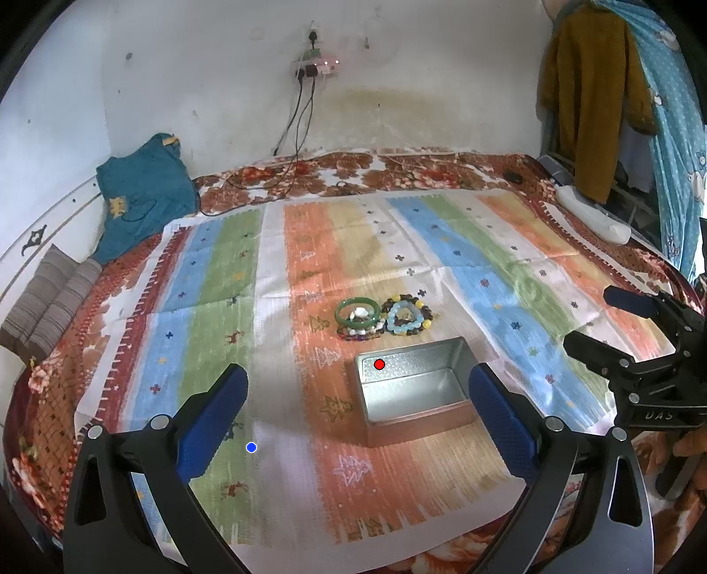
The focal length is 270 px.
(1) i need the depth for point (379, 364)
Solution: approx. 0.319 metres
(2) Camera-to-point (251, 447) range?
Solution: approx. 0.261 metres
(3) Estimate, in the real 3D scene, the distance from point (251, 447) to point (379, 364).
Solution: approx. 0.186 metres
